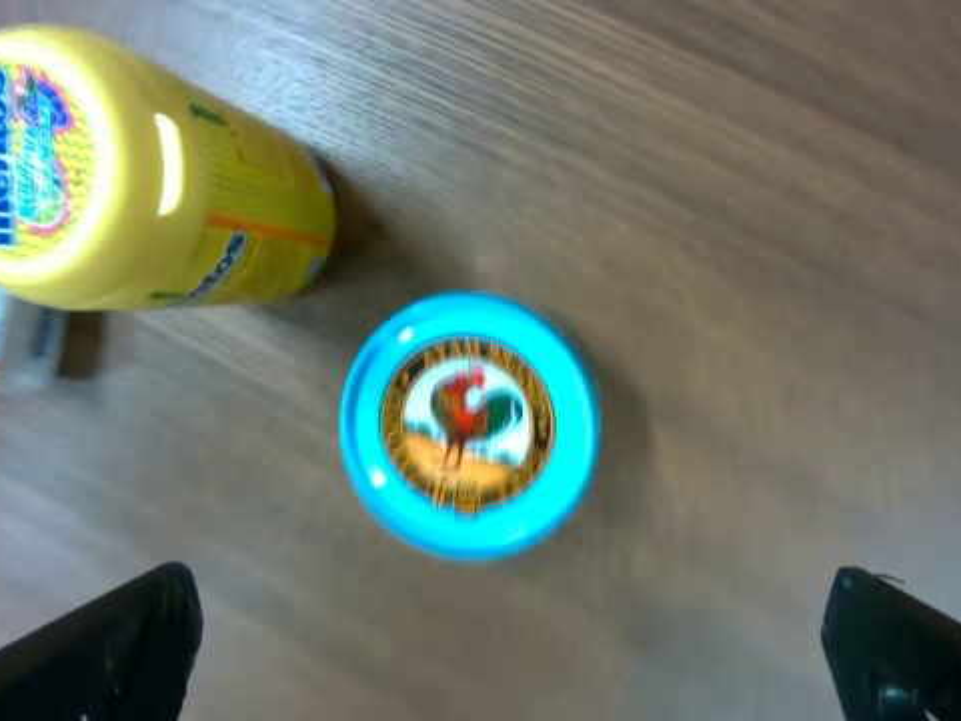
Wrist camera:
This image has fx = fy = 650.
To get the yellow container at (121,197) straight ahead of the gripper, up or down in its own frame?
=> up
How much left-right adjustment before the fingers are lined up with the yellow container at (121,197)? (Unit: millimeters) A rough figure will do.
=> left by 74
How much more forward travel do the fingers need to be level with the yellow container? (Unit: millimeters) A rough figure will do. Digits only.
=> 51
